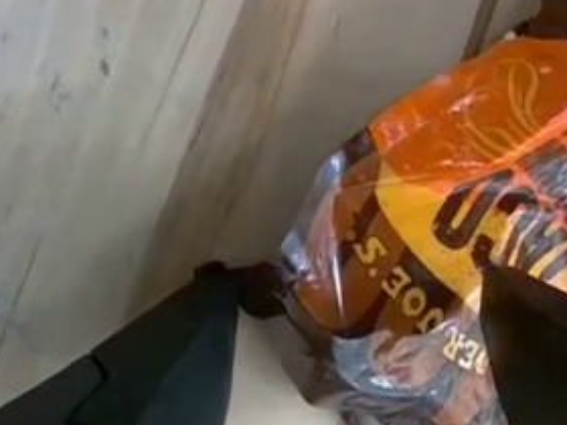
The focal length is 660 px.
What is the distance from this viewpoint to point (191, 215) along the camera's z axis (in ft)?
0.31

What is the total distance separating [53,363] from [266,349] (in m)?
0.03

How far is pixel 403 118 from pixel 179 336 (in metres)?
0.04

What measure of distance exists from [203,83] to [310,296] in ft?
0.11

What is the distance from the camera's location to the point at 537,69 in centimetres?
9.4

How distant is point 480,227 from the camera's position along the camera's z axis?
91mm

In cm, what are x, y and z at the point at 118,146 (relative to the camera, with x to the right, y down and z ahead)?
(-2.2, -0.9, 8.9)

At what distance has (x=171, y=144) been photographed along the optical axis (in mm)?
92

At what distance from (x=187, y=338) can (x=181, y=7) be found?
4.5cm

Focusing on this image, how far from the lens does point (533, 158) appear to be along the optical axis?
9.1cm

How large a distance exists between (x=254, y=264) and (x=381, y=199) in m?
0.02

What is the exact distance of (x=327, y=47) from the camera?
0.10m

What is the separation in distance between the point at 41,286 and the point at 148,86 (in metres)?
0.03

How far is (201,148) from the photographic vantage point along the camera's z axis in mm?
93

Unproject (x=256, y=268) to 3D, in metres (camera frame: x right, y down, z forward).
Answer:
(-0.004, 0.008, 0.097)

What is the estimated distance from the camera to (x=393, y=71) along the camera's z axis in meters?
0.10

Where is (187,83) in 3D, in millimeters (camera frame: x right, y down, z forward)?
(-13, -18, 92)

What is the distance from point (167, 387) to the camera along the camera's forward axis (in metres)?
0.07
